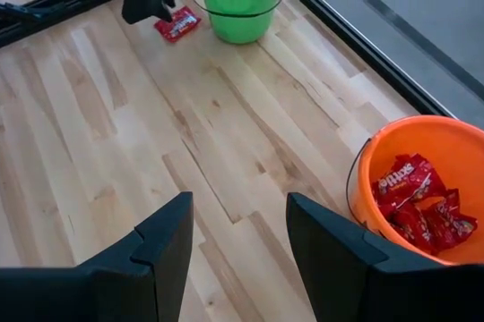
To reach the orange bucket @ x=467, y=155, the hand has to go right.
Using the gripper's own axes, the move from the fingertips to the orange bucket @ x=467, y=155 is 272 mm right, 56 mm down and 217 mm forward.
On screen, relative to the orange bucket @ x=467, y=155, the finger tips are lower.
